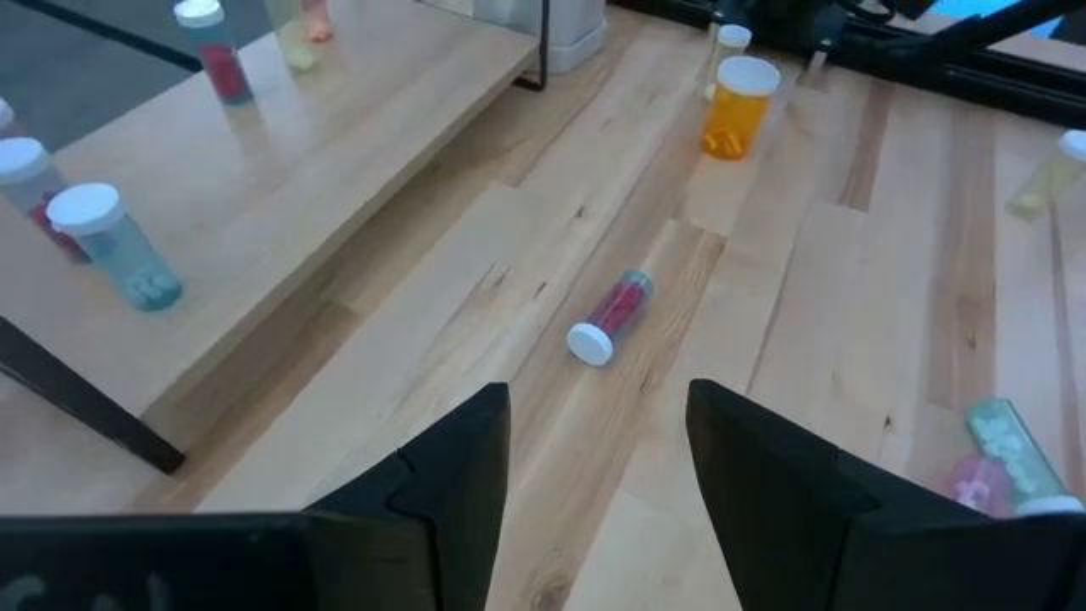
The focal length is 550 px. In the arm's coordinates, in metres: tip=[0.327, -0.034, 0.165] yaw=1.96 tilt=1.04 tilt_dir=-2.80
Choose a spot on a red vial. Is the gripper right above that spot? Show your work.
Red vial: pixel (611, 318)
Where the gripper would land: (539, 601)
Offset right in the image ≈ 0.038 m
Offset up in the image ≈ 0.146 m
Image right, in the arm's axes = (cos(yaw), sin(yaw)) = (cos(1.96), sin(1.96)) = (-0.379, 0.925)
Image up, in the arm's axes = (-sin(yaw), cos(yaw)) = (-0.925, -0.379)
Move = offset right × image right + offset up × image up = 0.038 × (-0.379, 0.925) + 0.146 × (-0.925, -0.379) = (-0.149, -0.020) m
New position = tip + move = (0.327, -0.034) + (-0.149, -0.020) = (0.178, -0.054) m
Distance to move = √((-0.149)² + (-0.020)²) = 0.150 m
Lined up (within 0.02 m)? 0.150 ≥ 0.02, so no
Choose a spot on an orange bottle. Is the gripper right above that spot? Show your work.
Orange bottle: pixel (740, 107)
Where the gripper would land: (539, 601)
Offset right in the image ≈ 0.143 m
Offset up in the image ≈ 0.326 m
Image right, in the arm's axes = (cos(yaw), sin(yaw)) = (cos(1.96), sin(1.96)) = (-0.379, 0.925)
Image up, in the arm's axes = (-sin(yaw), cos(yaw)) = (-0.925, -0.379)
Move = offset right × image right + offset up × image up = 0.143 × (-0.379, 0.925) + 0.326 × (-0.925, -0.379) = (-0.356, 0.009) m
New position = tip + move = (0.327, -0.034) + (-0.356, 0.009) = (-0.029, -0.025) m
Distance to move = √((-0.356)² + 0.009²) = 0.356 m
Lined up (within 0.02 m)? 0.356 ≥ 0.02, so no
